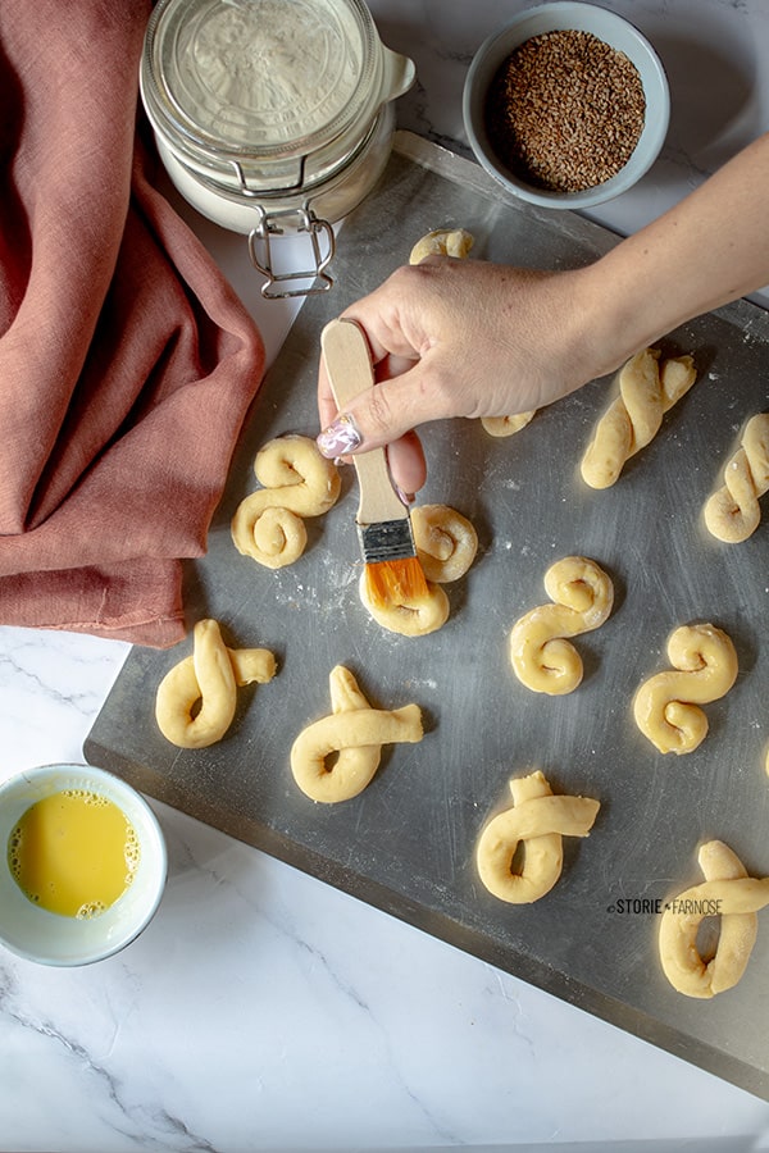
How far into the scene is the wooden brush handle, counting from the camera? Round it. 86 cm
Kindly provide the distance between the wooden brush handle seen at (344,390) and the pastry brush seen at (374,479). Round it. 5 cm
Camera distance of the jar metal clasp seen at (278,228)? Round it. 89 cm
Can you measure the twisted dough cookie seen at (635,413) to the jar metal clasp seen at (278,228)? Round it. 23 cm
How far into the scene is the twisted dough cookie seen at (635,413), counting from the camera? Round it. 93 cm
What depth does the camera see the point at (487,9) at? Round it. 96 cm
